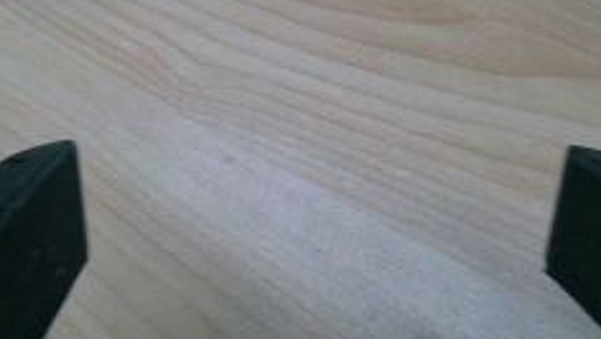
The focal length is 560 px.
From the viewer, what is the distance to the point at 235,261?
0.132 meters

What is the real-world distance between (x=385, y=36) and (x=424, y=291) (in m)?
0.082

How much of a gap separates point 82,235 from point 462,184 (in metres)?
0.095

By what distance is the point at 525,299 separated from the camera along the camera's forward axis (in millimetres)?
130

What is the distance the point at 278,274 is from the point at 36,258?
0.065 metres

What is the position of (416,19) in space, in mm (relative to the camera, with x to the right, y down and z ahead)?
(37, -48, 179)

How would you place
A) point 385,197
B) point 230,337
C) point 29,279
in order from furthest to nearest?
1. point 385,197
2. point 230,337
3. point 29,279

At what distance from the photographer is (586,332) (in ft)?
0.416

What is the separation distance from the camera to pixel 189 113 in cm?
15.5

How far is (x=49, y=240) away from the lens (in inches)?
3.12

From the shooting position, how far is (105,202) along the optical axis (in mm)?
138

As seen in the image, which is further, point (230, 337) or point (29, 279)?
point (230, 337)

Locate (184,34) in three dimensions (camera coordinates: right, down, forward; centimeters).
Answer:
(-3.7, -4.3, 17.2)

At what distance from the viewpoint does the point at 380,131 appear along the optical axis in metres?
0.154

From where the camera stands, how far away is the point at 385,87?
0.534ft

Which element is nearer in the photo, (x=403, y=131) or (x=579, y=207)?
(x=579, y=207)

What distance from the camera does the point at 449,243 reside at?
0.449 feet

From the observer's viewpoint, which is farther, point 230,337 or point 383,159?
point 383,159

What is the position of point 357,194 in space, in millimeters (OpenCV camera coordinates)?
(14, 6, 143)

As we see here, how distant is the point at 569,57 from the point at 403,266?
0.296 feet

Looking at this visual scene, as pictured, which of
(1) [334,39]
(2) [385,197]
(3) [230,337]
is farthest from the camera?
(1) [334,39]

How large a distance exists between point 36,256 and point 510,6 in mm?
165

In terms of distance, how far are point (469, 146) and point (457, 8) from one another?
0.055 meters
